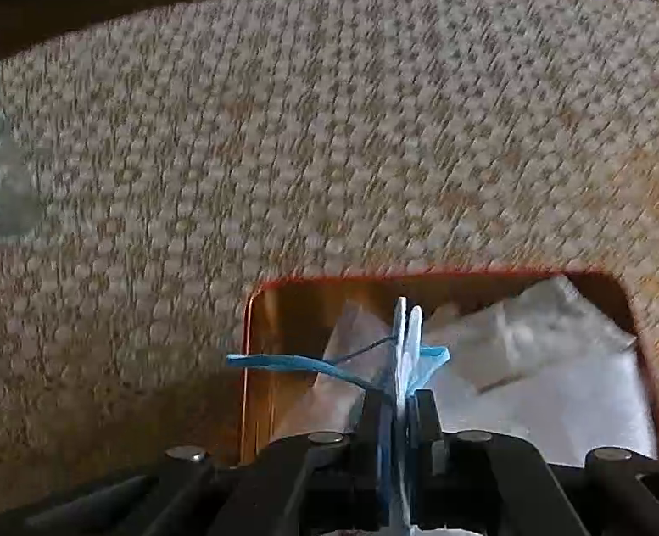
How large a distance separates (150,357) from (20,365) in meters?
0.082

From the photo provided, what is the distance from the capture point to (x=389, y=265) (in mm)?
371

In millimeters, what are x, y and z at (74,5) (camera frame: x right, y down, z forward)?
(-671, -664, 1447)

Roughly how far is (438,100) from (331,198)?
12.5 cm

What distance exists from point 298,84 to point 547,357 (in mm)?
302

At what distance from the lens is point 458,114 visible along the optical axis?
44.9cm

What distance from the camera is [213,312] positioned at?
1.167 ft

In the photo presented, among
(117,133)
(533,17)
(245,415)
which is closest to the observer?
(245,415)

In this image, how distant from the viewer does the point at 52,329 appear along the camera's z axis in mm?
351

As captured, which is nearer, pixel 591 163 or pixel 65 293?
pixel 65 293

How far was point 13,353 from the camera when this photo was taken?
13.47 inches

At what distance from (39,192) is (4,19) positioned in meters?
1.352

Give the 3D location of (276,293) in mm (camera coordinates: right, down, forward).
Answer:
(-25, 12, 292)

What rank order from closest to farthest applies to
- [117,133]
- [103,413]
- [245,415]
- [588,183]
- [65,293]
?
[245,415] < [103,413] < [65,293] < [588,183] < [117,133]

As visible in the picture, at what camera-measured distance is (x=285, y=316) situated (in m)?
0.304

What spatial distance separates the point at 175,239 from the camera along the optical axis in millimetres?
388

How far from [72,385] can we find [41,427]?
3.0 centimetres

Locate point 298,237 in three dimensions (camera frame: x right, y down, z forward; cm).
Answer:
(-1.9, -1.9, 38.6)

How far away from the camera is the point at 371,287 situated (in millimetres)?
291

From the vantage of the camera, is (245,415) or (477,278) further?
(477,278)

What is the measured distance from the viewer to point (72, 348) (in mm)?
344

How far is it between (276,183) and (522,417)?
23.5cm

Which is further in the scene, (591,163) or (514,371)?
(591,163)
